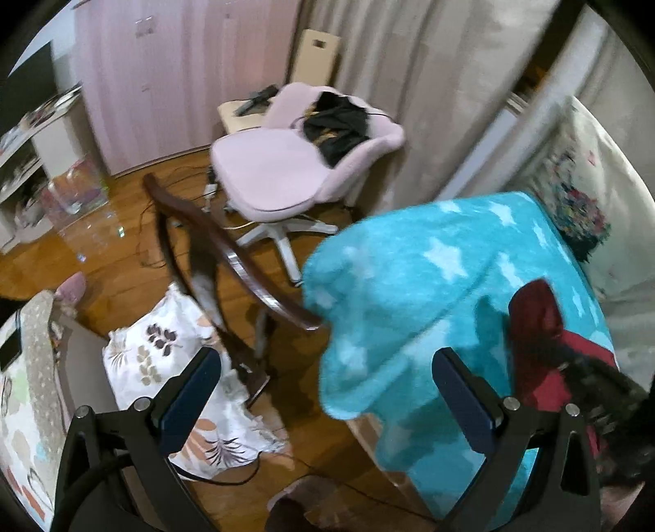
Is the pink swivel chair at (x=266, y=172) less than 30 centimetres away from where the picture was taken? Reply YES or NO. NO.
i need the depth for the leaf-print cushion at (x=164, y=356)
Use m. 0.435 metres, roughly.
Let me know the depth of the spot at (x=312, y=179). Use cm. 69.9 centimetres, roughly.
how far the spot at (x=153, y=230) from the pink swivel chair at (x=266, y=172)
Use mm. Roughly 754 millimetres.
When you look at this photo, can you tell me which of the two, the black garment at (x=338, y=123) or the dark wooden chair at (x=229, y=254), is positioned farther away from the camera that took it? That would be the black garment.
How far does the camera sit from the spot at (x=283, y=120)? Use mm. Around 805 millimetres.
